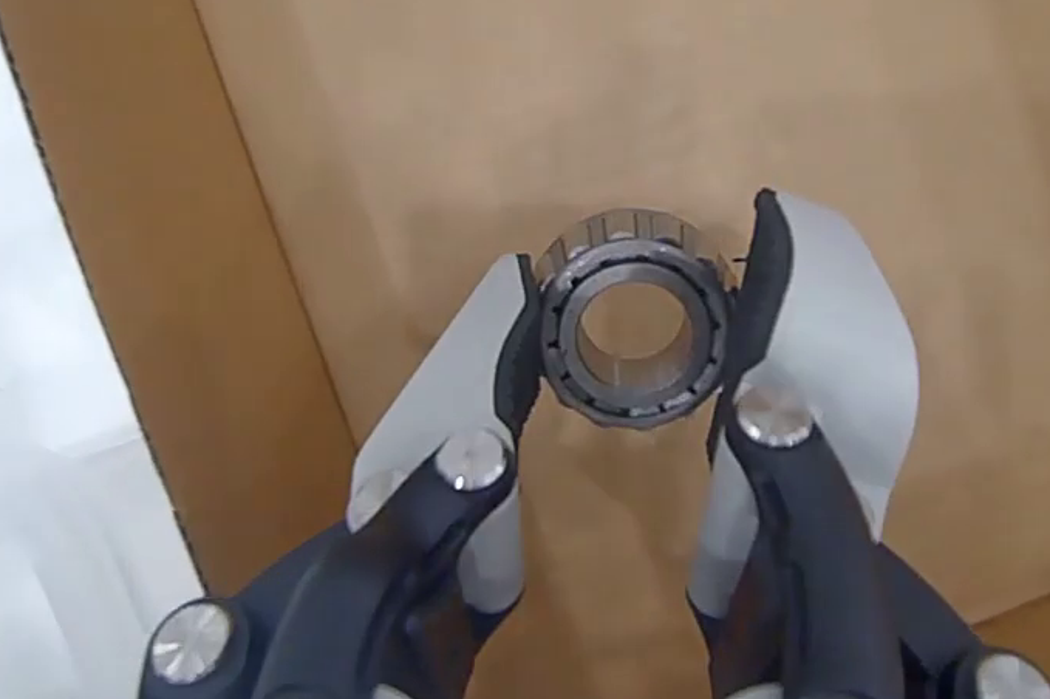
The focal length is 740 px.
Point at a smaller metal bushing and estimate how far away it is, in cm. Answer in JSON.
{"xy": [627, 245], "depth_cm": 12.0}
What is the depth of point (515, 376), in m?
0.105
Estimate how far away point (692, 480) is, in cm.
16.8
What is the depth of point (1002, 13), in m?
0.156
